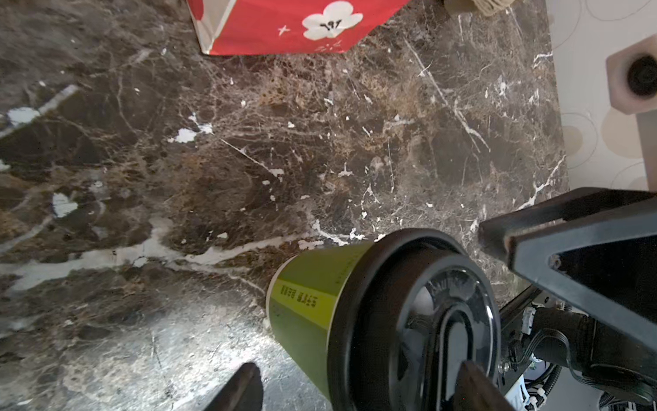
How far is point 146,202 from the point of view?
0.168 m

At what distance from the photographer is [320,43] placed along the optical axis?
19.9 centimetres

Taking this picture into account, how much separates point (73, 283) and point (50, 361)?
0.032m

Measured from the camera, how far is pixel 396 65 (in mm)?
279

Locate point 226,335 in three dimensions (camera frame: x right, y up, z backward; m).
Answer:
(-0.060, -0.073, -0.184)

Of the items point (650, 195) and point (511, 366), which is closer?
point (650, 195)

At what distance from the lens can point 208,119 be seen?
187 millimetres

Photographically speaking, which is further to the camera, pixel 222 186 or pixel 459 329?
pixel 222 186

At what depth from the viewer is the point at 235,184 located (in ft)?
0.632

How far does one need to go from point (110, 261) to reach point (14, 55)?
0.094m

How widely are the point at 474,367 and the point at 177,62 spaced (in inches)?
7.96

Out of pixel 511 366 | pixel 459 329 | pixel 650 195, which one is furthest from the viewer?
pixel 511 366

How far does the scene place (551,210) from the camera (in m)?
0.158

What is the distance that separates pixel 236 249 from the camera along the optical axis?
19.0cm

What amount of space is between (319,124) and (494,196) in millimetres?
260

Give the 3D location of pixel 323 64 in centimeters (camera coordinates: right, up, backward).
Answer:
(-0.3, 10.2, -23.4)

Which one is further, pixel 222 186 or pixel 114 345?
pixel 222 186

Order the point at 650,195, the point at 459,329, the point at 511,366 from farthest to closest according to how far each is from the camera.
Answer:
the point at 511,366
the point at 650,195
the point at 459,329

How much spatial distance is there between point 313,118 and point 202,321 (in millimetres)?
146

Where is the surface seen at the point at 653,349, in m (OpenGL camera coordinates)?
(0.139, -0.057, -0.112)

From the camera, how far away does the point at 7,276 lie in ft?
0.459

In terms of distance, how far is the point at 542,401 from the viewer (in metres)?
0.380

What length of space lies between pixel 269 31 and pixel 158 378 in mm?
185
